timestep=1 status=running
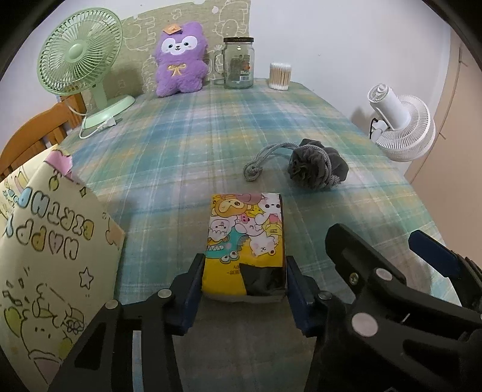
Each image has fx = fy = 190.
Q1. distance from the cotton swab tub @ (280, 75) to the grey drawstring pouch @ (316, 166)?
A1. That's roughly 375 mm.

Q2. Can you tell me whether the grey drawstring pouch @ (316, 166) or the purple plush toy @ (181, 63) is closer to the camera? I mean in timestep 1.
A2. Closer: the grey drawstring pouch

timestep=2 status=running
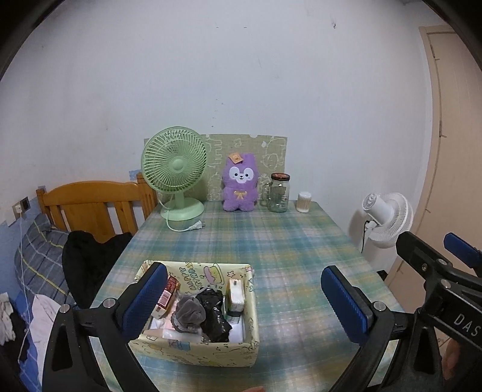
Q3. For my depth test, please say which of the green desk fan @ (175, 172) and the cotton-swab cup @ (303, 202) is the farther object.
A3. The cotton-swab cup is further away.

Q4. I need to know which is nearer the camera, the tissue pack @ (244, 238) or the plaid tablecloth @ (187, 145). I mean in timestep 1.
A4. The tissue pack is closer to the camera.

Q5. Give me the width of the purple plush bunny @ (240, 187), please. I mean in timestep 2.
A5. Approximately 133 mm.

